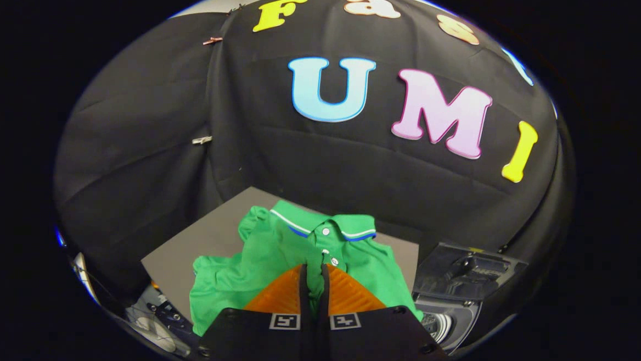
The image puts point (410, 112) at a depth of 55 centimetres.
From the viewpoint of this photo, point (201, 110) is 81 centimetres away.
In camera coordinates, point (237, 152) has a depth of 96 centimetres.
Point (341, 128) appears at a camera distance of 68 centimetres.
The distance from point (410, 112) to point (341, 128) is 28 centimetres.
The camera sees point (461, 207) at a depth of 59 centimetres.
